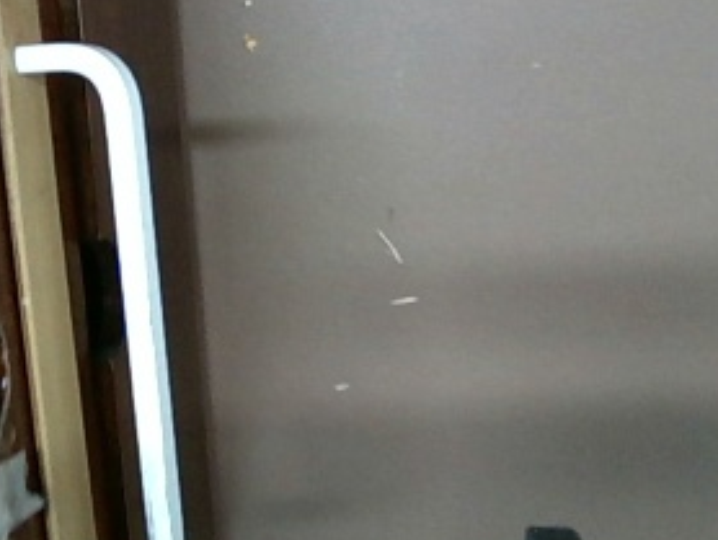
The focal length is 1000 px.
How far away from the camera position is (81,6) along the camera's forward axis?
0.978ft

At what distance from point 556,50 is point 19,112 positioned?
0.736 ft

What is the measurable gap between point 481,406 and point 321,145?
5.12 inches

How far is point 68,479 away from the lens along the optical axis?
28.1 centimetres

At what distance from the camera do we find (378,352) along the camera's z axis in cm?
43.6

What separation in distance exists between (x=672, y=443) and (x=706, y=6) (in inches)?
7.04

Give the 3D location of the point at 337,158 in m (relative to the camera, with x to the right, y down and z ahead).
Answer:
(-0.010, -0.047, 0.417)

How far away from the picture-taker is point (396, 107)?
410 millimetres

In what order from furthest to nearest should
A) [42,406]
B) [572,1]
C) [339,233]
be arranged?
[339,233] > [572,1] > [42,406]

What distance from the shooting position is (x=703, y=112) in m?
0.399

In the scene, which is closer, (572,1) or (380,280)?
(572,1)

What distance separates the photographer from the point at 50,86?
275 millimetres

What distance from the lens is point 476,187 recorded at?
41.5 cm

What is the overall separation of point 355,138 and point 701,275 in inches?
5.92

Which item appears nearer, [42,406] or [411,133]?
[42,406]

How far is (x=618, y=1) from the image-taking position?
1.286ft

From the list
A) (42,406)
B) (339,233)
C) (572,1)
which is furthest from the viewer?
(339,233)

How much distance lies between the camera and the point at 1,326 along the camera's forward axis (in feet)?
0.834

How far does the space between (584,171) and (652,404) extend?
10.1 cm

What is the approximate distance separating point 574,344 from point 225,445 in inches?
6.22

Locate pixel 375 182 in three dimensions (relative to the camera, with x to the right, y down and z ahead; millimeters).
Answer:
(7, -37, 418)

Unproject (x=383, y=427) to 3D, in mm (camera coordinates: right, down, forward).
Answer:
(10, 67, 443)
